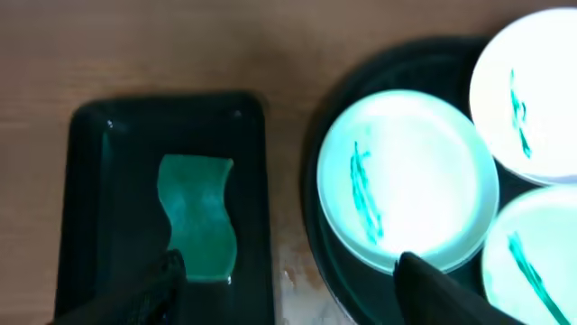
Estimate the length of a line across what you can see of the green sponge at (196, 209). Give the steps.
Physical size ≈ 11.7 cm
Opposite edges: (194, 155), (200, 281)
Apparent size = √((200 - 194)² + (281 - 155)²) = 126 px
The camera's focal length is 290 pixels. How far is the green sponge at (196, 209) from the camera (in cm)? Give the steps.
Distance = focal length · physical size / apparent size = 290 · 11.7 / 126 = 26.9 cm
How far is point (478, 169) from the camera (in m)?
0.31
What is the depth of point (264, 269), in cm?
29.5
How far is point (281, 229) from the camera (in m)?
0.30
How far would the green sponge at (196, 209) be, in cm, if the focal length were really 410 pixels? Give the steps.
Distance = focal length · physical size / apparent size = 410 · 11.7 / 126 = 38.1 cm
